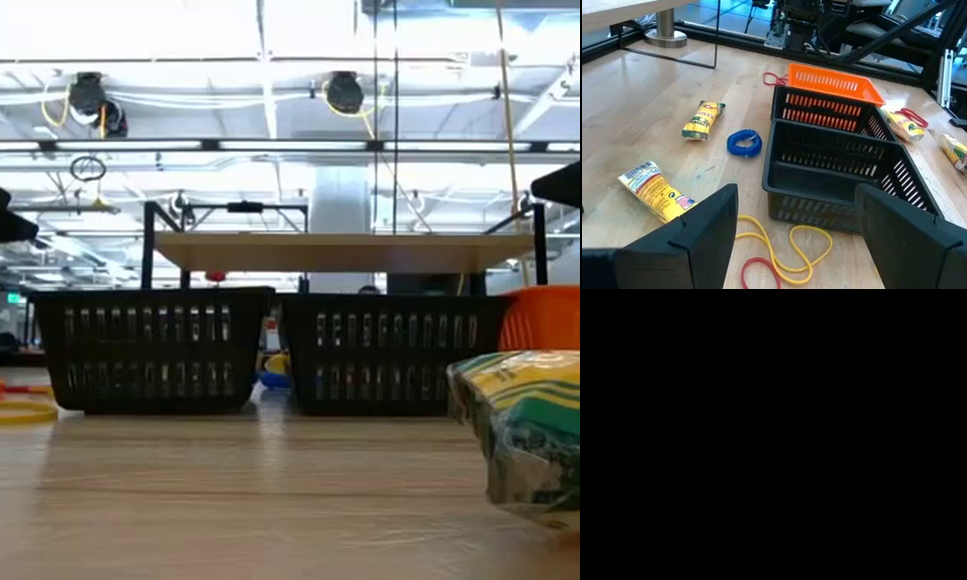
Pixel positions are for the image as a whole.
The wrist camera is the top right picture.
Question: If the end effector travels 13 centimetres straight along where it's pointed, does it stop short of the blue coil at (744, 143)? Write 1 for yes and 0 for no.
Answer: 1

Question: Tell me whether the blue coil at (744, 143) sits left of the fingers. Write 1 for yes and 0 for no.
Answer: 1

